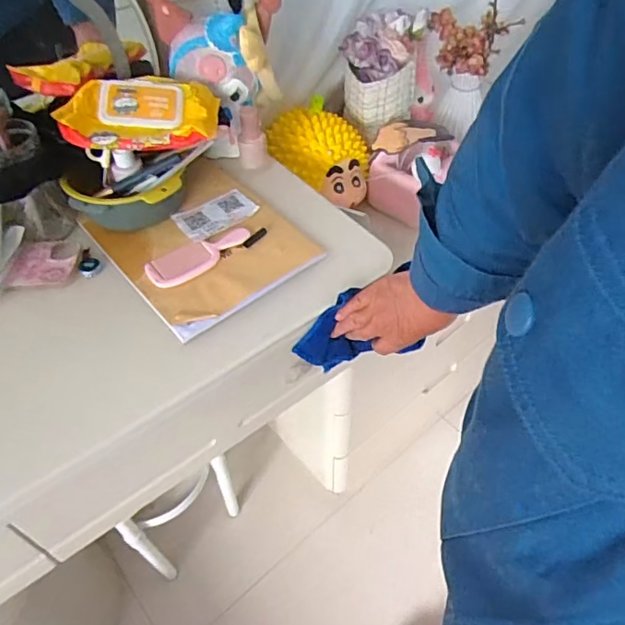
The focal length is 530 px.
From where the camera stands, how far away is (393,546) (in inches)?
45.13

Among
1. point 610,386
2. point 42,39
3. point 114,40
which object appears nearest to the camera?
point 610,386

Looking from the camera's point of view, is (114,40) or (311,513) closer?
(114,40)

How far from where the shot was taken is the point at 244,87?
2.313 ft

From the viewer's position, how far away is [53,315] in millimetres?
609

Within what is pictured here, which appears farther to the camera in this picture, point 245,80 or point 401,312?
point 245,80

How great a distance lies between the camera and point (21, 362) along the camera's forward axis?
0.574 metres

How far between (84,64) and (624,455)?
74.3 cm

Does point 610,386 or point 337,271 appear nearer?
point 610,386

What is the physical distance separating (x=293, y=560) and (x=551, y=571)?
105.5 cm

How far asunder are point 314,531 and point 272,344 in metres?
0.736

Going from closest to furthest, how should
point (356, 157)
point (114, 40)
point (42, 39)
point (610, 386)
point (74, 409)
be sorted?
point (610, 386)
point (74, 409)
point (114, 40)
point (356, 157)
point (42, 39)

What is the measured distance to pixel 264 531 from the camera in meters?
1.160

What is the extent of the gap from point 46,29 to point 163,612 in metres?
1.262

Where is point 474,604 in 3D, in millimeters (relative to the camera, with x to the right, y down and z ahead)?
(69, 124, 226)

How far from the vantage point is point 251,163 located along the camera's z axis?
0.746 meters

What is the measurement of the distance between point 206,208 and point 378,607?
873 mm

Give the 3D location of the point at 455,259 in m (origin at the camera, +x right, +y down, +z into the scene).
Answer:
(0.119, -0.044, 0.441)

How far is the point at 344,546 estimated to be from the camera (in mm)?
1149

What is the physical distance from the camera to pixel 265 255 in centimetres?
64.9

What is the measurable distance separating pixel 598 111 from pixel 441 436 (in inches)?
45.51

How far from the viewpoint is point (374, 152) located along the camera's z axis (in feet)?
2.936

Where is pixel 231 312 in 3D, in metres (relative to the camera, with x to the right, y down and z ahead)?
(-0.090, -0.001, 0.592)
